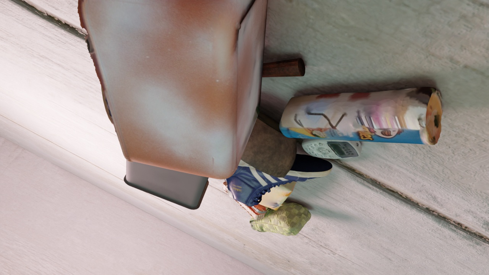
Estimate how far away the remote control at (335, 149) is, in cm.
66.0
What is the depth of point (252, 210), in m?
1.012
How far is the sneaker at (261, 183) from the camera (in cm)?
75.7
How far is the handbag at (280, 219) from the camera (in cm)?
104.5
